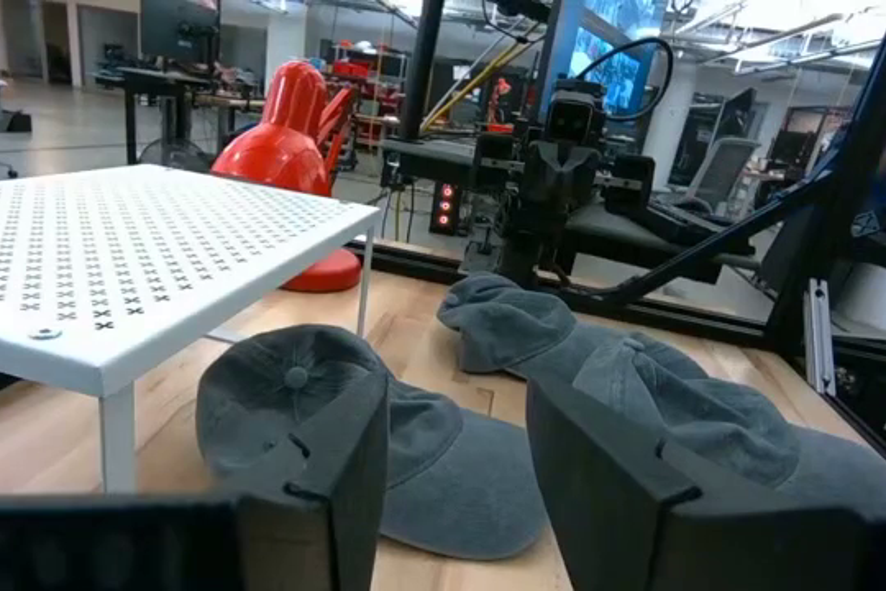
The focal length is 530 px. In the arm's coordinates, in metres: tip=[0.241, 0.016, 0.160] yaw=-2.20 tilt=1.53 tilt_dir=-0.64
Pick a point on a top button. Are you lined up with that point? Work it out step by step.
Top button: at (297, 378)
Spot straight below the gripper: (428, 563)
Error right in the image: about -0.078 m
Error up in the image: about 0.258 m
Image right, in the arm's axes = (cos(yaw), sin(yaw)) = (cos(-2.20), sin(-2.20)) = (-0.589, -0.808)
Image up, in the arm's axes = (-sin(yaw), cos(yaw)) = (0.808, -0.589)
Move = error right * image right + error up * image up = -0.078 * (-0.589, -0.808) + 0.258 * (0.808, -0.589) = (0.254, -0.089) m
Target = tip + move = (0.241, 0.016) + (0.254, -0.089) = (0.495, -0.073) m
Distance to move = sqrt(0.254^2 + (-0.089)^2) = 0.269 m
Lined up (within 0.02 m)? 0.269 >= 0.02, so no
